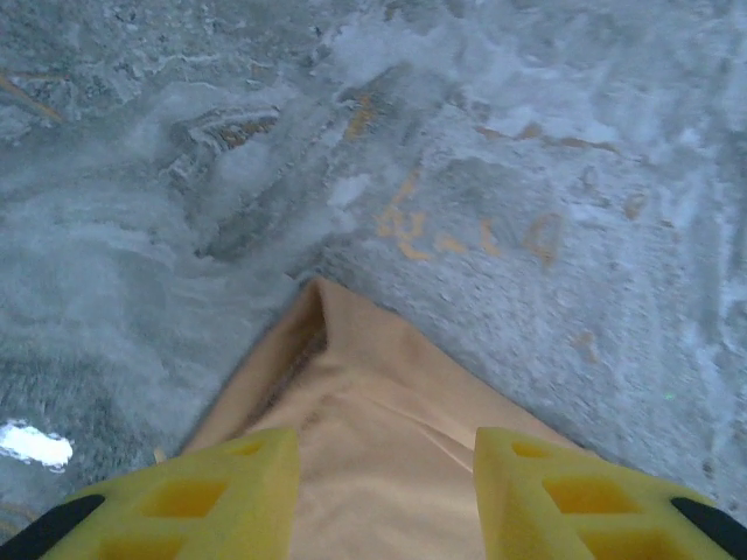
Is the separation between the cloth at pixel 385,413 and the tool tip below 3.4 inches? Return JSON.
Answer: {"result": true}
